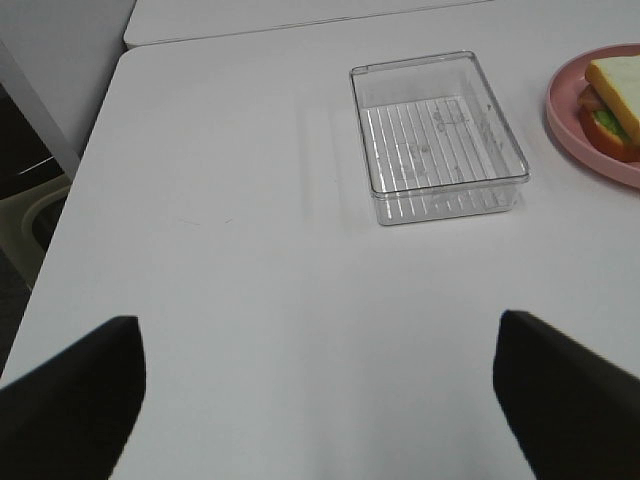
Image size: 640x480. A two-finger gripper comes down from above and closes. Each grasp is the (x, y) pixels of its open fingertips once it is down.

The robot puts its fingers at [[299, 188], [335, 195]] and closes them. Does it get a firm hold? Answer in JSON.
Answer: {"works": false, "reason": "misses"}

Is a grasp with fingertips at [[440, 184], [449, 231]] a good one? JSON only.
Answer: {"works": true}

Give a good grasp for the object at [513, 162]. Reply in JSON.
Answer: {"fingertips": [[349, 153], [377, 150]]}

